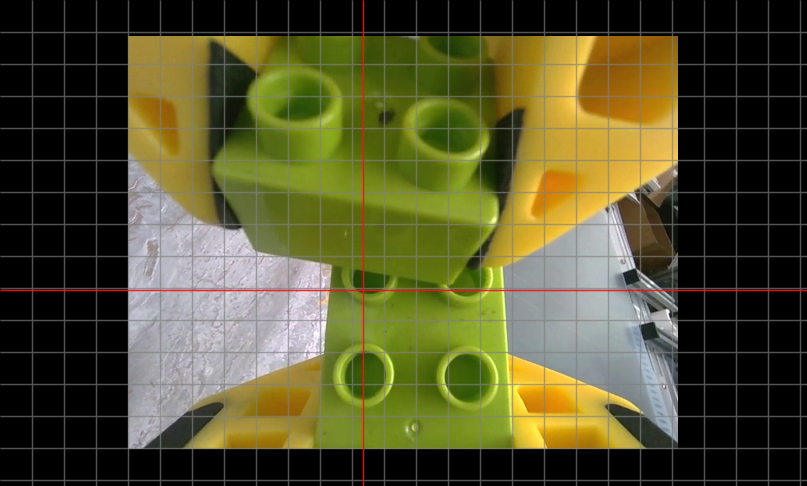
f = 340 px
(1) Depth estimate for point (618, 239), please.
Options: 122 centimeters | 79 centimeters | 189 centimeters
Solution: 79 centimeters
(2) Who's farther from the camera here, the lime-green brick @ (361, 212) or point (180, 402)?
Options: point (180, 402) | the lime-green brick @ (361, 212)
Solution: point (180, 402)
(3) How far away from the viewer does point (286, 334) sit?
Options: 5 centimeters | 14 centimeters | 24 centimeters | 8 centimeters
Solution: 24 centimeters
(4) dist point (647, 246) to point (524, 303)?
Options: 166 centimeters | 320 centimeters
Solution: 320 centimeters
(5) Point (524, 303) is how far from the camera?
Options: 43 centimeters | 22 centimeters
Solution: 43 centimeters
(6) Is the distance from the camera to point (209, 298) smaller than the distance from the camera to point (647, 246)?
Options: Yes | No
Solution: Yes
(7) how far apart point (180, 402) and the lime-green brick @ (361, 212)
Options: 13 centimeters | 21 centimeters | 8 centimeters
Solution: 21 centimeters
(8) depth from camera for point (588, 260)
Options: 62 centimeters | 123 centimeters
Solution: 62 centimeters
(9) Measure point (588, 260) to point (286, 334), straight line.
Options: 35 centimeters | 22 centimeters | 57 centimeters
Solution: 57 centimeters
